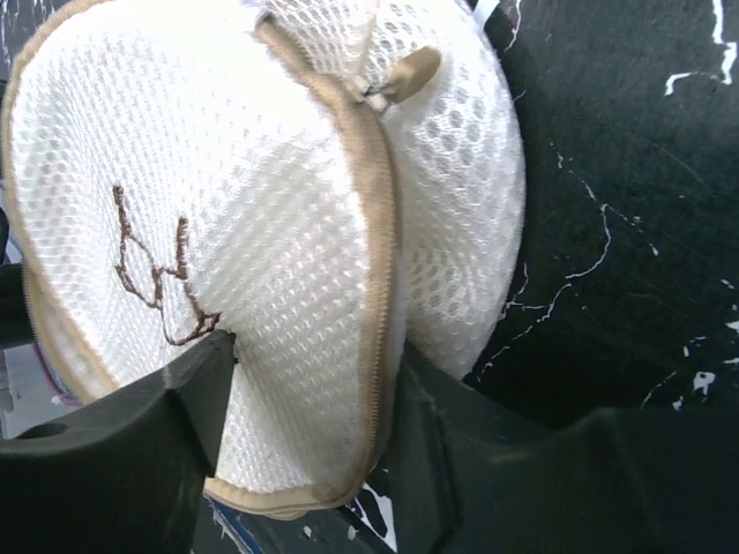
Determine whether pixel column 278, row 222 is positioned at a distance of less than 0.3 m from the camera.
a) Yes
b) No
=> a) Yes
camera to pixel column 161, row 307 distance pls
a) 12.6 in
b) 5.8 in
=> b) 5.8 in
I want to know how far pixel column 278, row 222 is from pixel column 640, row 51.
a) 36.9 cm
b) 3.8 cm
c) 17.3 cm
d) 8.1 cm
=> d) 8.1 cm
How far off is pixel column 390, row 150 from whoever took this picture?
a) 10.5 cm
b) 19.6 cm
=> a) 10.5 cm
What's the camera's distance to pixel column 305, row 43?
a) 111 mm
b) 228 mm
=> a) 111 mm
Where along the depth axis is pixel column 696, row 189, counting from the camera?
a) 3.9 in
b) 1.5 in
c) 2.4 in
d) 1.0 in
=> a) 3.9 in
